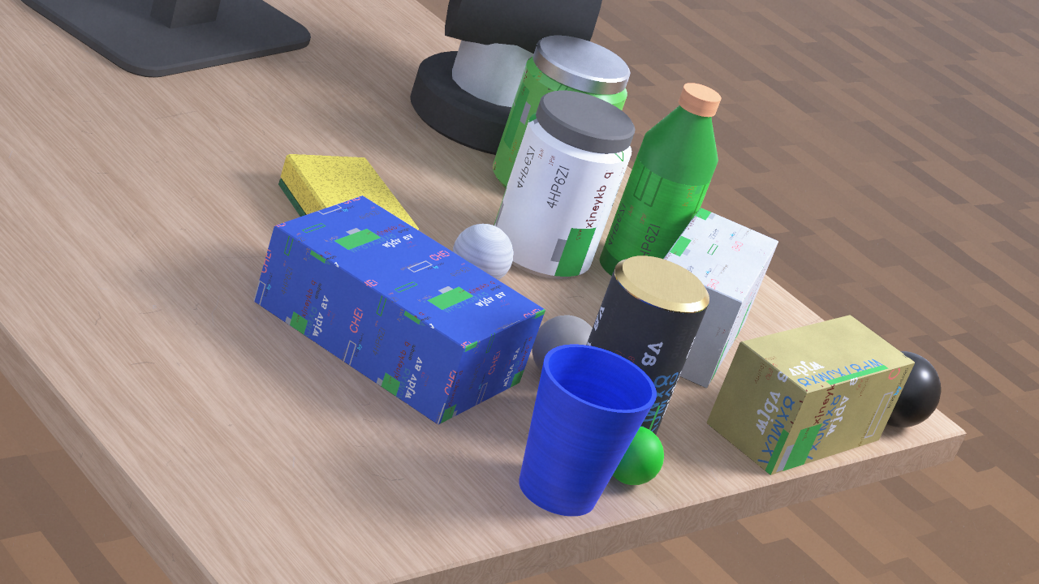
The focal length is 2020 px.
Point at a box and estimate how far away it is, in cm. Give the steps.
Location: (809, 392)
Opposite edges: (707, 424), (910, 358)
Apparent size = √((910 − 707)² + (424 − 358)²) = 213 px
Real size ≈ 15.6 cm
Depth = focal length × real size ÷ apparent size = 2020 × 15.6 ÷ 213 = 147.9 cm
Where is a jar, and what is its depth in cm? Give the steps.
Location: (565, 183)
Opposite edges: (533, 273), (593, 96)
Apparent size = √((593 − 533)² + (273 − 96)²) = 187 px
Real size ≈ 14.2 cm
Depth = focal length × real size ÷ apparent size = 2020 × 14.2 ÷ 187 = 153.4 cm
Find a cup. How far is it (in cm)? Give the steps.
Location: (580, 429)
Opposite edges: (530, 500), (614, 354)
Apparent size = √((614 − 530)² + (500 − 354)²) = 168 px
Real size ≈ 10.7 cm
Depth = focal length × real size ÷ apparent size = 2020 × 10.7 ÷ 168 = 128.7 cm
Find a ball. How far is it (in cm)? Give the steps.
Location: (485, 249)
Opposite edges: (462, 232), (511, 262)
Apparent size = √((511 − 462)² + (262 − 232)²) = 57 px
Real size ≈ 4.2 cm
Depth = focal length × real size ÷ apparent size = 2020 × 4.2 ÷ 57 = 148.8 cm
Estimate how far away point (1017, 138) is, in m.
4.262
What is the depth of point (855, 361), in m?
1.424
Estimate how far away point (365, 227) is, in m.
1.396
